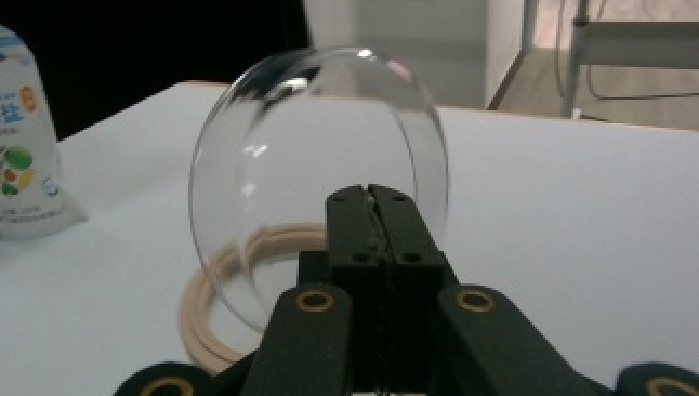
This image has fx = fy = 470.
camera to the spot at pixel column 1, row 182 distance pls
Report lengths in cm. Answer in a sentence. The depth at the spot at pixel column 1, row 182 is 35.4 cm.
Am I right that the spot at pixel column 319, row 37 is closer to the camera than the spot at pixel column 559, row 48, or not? yes
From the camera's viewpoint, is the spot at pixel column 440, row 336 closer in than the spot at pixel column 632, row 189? yes
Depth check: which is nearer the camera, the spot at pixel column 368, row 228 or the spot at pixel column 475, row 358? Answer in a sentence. Between the spot at pixel column 368, row 228 and the spot at pixel column 475, row 358, the lens is nearest to the spot at pixel column 475, row 358.
